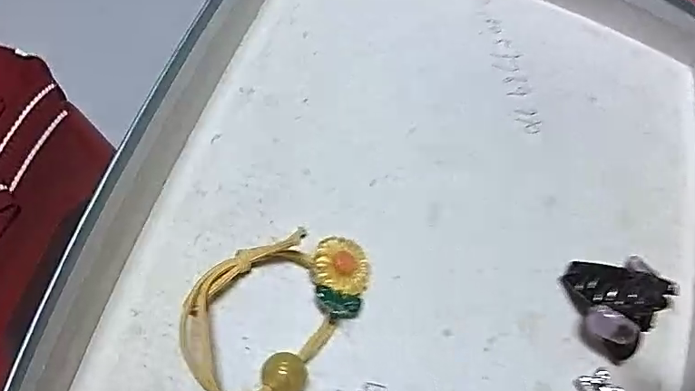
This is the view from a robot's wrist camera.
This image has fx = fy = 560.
1. What is the true length of the yellow sunflower charm at 338,264, not its size in pixels?
1.0 inches
